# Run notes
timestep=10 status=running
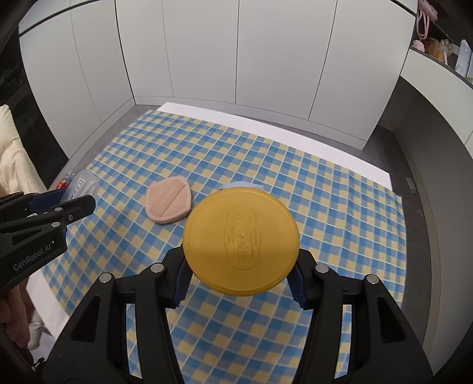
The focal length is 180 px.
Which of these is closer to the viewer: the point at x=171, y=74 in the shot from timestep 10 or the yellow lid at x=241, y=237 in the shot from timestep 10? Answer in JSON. {"answer": "yellow lid at x=241, y=237 in the shot from timestep 10"}
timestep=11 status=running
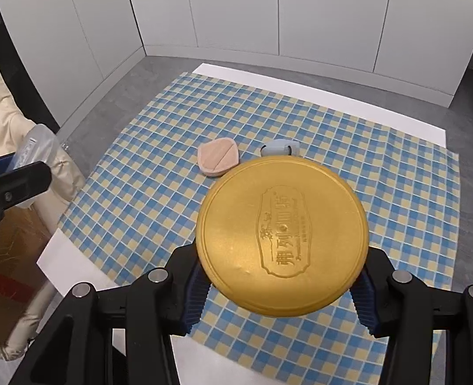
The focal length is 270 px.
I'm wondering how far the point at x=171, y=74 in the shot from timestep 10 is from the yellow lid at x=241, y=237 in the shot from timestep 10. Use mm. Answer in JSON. {"answer_mm": 1286}
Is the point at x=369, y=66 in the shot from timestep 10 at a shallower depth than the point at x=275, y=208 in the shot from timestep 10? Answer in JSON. {"answer": false}
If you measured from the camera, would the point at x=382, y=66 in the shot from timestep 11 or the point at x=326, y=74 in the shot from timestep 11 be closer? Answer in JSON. {"answer": "point at x=382, y=66 in the shot from timestep 11"}
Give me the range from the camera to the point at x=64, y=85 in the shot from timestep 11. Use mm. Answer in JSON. {"answer_mm": 1078}
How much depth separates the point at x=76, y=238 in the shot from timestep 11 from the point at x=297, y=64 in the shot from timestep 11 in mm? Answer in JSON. {"answer_mm": 815}
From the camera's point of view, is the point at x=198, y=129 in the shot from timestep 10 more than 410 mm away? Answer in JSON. {"answer": false}
